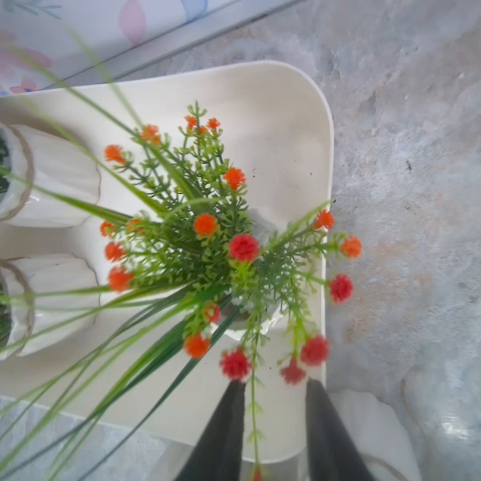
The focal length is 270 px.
Is the white ribbed pot near [45, 159] further left than the gripper is?
Options: No | Yes
-> Yes
Give the depth of the white ribbed pot near [45, 159] relative to the camera.
Options: 15.7 cm | 9.9 cm | 24.7 cm
-> 24.7 cm
Self-check: in my camera frame, up or down to aim at the white ribbed pot near [45, 159]?
Options: down | up
-> up
